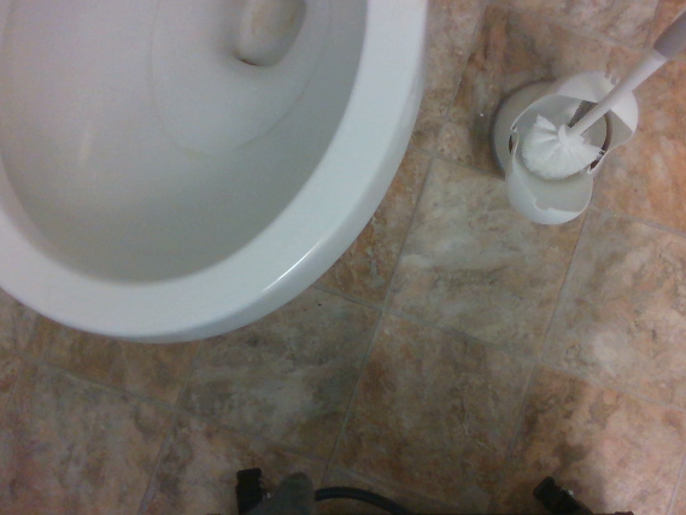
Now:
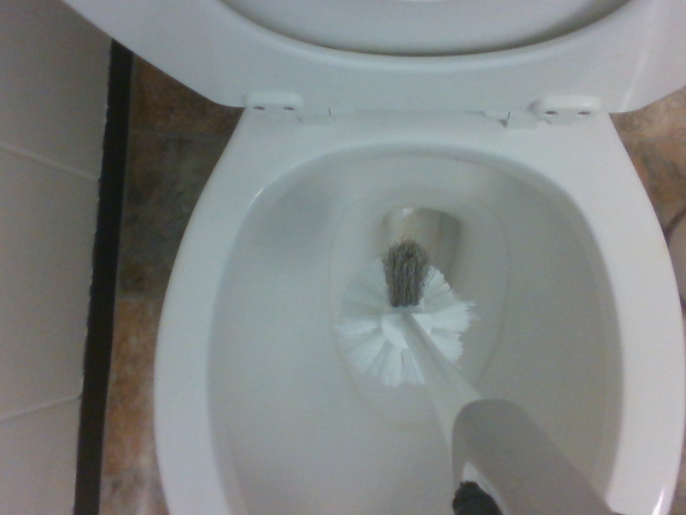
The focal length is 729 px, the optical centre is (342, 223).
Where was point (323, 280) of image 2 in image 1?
[154, 3]
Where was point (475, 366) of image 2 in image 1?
[268, 122]
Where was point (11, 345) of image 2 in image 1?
out of view
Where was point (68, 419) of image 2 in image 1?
out of view
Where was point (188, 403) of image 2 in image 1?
out of view
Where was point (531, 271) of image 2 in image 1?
[336, 41]
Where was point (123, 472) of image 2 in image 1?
out of view
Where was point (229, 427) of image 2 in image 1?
[0, 65]
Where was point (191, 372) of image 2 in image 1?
out of view
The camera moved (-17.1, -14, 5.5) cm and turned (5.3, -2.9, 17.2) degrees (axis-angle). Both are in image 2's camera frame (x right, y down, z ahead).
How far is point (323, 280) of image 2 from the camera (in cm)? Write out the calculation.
In image 1: (154, 3)
Lens distortion: small
Corrected for the turn = (154, 3) rotated by (-5.3, 2.9, -17.2) degrees = (151, 133)
Shift in x = 151 − 323 = -172 px
Pixels from centre = 151 − 342 = -191 px
Depth = (focal length × move right − pixels from centre × move ahead) / shift = (729 × (-17.1) − (-191) × 5.5) / (-172) = (-12465.9 − (-1050.5)) / (-172) = -11415.4 / (-172) = 66.4 cm
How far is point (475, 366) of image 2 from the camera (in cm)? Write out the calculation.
In image 1: (268, 122)
Lens distortion: small
Corrected for the turn = (268, 122) rotated by (-5.3, 2.9, -17.2) degrees = (289, 210)
Shift in x = 289 − 475 = -186 px
Pixels from centre = 289 − 342 = -53 px
Depth = (focal length × move right − pixels from centre × move ahead) / shift = (729 × (-17.1) − (-53) × 5.5) / (-186) = (-12465.9 − (-291.5)) / (-186) = -12174.4 / (-186) = 65.5 cm
